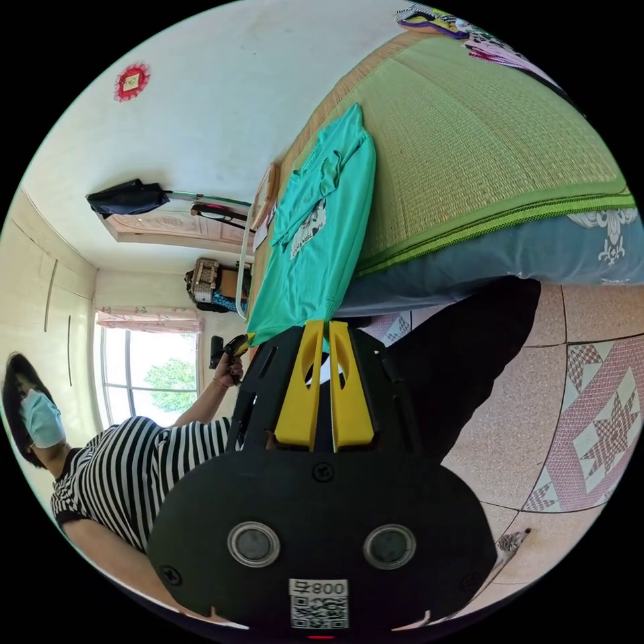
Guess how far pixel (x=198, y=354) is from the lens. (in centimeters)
297.7cm
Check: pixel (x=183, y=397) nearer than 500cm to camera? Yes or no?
yes
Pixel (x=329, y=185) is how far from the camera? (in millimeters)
410mm
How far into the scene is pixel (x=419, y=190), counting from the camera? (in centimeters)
21.3cm
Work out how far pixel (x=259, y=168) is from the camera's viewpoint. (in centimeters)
111.1cm
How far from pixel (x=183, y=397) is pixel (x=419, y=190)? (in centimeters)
425.1cm
